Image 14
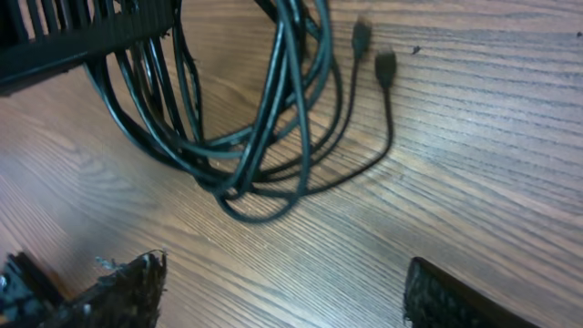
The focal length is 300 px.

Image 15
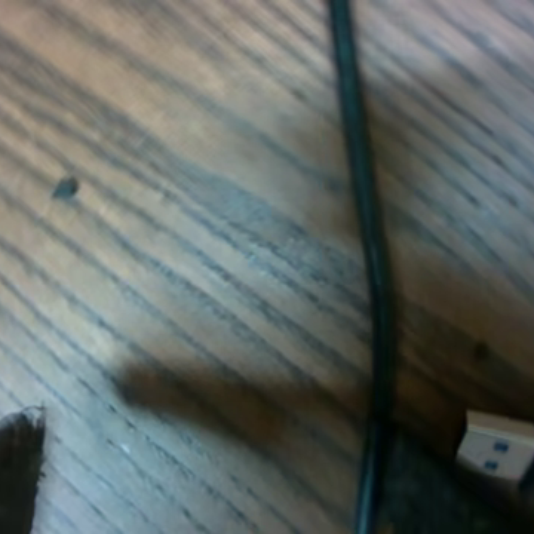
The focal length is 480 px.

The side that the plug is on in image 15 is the right.
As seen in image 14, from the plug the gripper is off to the left.
